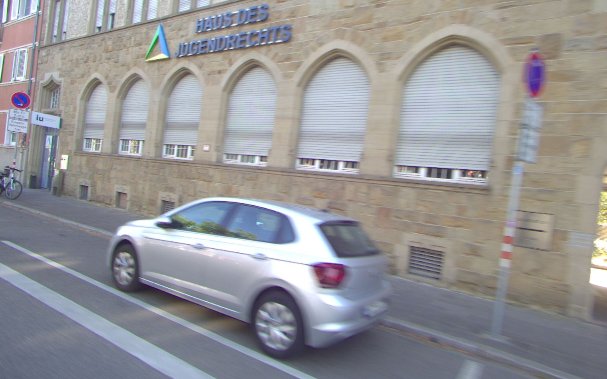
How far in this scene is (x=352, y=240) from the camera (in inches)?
167

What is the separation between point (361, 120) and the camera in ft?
27.8

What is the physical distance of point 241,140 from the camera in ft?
34.6

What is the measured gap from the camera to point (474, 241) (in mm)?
6681

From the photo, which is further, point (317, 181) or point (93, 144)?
point (93, 144)

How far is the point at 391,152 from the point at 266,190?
342cm

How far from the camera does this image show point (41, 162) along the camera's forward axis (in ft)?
58.0

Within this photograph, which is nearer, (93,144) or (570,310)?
(570,310)

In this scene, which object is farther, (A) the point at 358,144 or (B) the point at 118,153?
(B) the point at 118,153

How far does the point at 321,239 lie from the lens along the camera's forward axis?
11.6ft

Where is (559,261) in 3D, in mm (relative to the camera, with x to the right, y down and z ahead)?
(4303, 1160, 5945)

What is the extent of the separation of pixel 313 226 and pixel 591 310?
5.19 meters

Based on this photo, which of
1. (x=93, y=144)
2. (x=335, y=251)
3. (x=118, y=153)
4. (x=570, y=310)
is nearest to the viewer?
(x=335, y=251)

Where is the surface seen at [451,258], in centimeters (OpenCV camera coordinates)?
(286, 128, 689)

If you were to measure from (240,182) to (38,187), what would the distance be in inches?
523

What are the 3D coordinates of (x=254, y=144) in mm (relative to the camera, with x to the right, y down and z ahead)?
(-1364, -1212, 10252)

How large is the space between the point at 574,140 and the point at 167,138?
1118 cm

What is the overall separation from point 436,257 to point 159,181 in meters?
8.95

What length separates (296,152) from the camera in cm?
933

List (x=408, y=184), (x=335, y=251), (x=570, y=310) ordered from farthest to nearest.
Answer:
(x=408, y=184) > (x=570, y=310) > (x=335, y=251)

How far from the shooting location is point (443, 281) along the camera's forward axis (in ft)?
22.9

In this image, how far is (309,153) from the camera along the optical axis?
9195mm

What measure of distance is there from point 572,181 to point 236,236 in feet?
18.3
